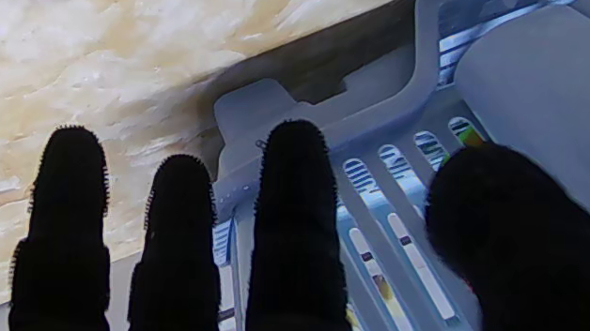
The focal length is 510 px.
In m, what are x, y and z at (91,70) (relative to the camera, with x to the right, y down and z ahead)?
(-0.099, -0.046, 0.235)

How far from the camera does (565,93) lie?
24.7 centimetres

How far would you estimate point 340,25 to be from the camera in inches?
12.14

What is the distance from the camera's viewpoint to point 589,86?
24.6 centimetres

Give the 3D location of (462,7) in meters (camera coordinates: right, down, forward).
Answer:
(0.091, -0.089, 0.311)

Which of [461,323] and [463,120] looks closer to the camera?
[461,323]

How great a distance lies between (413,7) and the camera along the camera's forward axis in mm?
329

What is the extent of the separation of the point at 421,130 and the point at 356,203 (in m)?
0.051

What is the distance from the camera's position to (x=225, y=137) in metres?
0.309

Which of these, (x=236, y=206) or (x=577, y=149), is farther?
(x=236, y=206)

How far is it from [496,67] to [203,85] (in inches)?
5.84

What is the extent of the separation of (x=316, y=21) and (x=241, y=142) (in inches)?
3.15

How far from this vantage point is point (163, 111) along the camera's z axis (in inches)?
12.01

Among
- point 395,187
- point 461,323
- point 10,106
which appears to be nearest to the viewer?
point 10,106

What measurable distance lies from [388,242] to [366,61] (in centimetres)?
15.0

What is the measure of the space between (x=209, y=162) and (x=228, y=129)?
11.1 cm

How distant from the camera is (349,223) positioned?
273mm

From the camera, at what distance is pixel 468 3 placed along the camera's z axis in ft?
1.020

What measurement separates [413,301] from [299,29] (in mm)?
149

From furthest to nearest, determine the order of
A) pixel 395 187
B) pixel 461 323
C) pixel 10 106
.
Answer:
pixel 395 187, pixel 461 323, pixel 10 106

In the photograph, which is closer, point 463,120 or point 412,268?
point 412,268

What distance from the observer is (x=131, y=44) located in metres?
0.232

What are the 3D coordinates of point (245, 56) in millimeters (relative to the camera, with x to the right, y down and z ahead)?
(-28, -62, 290)
